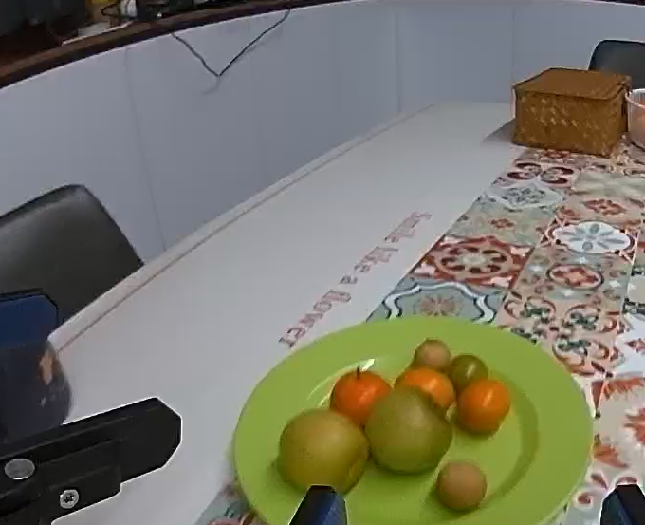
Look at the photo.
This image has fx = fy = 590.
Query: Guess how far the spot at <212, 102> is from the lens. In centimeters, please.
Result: 137.1 cm
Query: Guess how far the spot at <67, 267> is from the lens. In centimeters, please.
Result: 63.0 cm
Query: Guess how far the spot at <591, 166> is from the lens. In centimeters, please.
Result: 77.1 cm
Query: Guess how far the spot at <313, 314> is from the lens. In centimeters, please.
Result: 51.0 cm
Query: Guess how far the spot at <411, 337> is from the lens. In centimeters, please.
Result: 42.8 cm
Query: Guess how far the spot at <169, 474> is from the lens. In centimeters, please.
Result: 36.3 cm
